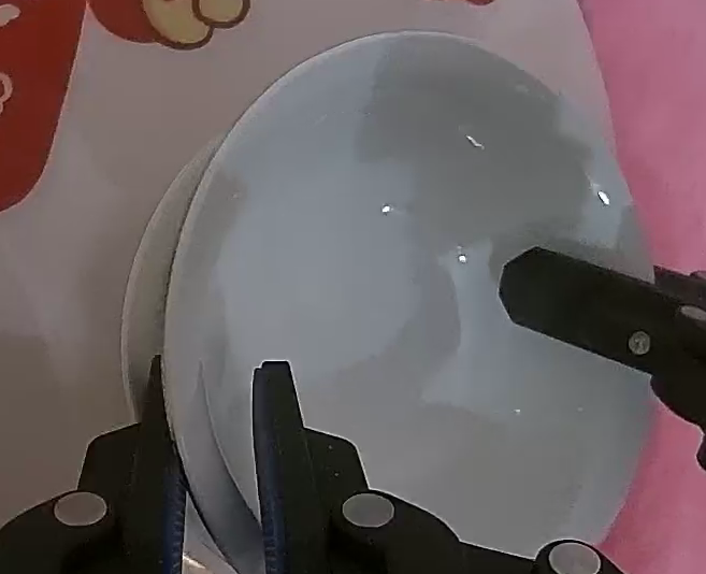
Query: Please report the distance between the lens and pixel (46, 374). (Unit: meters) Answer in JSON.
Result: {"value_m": 0.191}
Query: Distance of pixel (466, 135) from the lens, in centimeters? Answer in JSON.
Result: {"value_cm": 16.5}
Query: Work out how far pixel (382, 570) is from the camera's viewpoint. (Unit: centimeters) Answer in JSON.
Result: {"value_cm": 7.6}
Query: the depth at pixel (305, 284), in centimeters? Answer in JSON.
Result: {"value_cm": 16.9}
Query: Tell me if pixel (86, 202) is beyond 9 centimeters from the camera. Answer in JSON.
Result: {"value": true}
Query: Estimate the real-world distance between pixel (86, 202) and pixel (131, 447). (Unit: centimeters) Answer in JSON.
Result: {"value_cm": 12.9}
